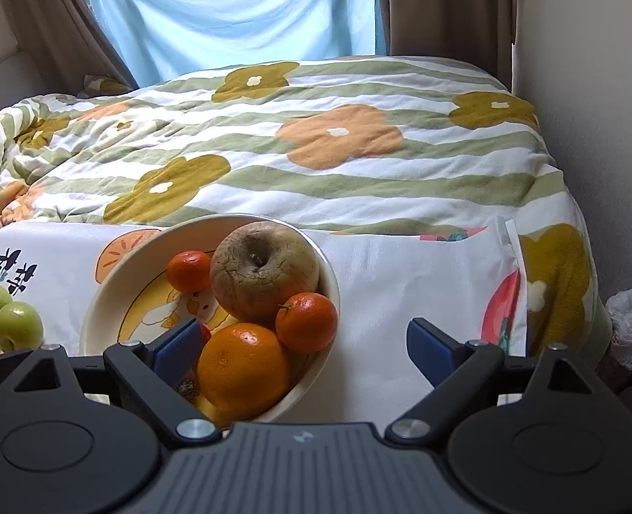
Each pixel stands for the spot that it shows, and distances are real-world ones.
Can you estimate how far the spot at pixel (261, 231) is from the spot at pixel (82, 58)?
1.840 m

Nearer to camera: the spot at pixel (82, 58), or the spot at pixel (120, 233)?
the spot at pixel (120, 233)

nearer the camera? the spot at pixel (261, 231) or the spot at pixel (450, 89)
the spot at pixel (261, 231)

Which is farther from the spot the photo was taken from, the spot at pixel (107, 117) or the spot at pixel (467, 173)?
the spot at pixel (107, 117)

